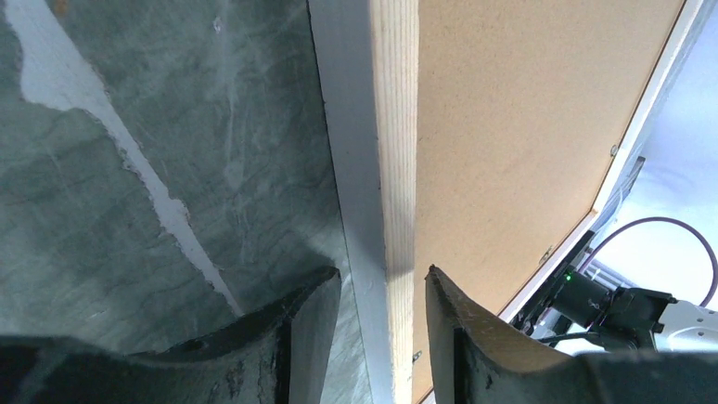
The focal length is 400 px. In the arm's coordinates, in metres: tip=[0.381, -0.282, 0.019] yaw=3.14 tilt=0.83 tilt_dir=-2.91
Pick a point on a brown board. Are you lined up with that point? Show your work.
Brown board: pixel (536, 67)
Going straight down, the gripper lands at: (375, 272)
Error right in the image: about 0.111 m
Error up in the image: about 0.046 m
Image right, in the arm's axes = (cos(yaw), sin(yaw)) = (cos(3.14), sin(3.14)) = (-1.000, 0.002)
Image up, in the arm's axes = (-sin(yaw), cos(yaw)) = (-0.002, -1.000)
Move = error right * image right + error up * image up = 0.111 * (-1.000, 0.002) + 0.046 * (-0.002, -1.000) = (-0.111, -0.046) m
Target = tip + move = (0.381, -0.282) + (-0.111, -0.046) = (0.270, -0.328) m
Length of the move = sqrt((-0.111)^2 + (-0.046)^2) = 0.120 m
Lined up (within 0.02 m)? 0.120 >= 0.02, so no
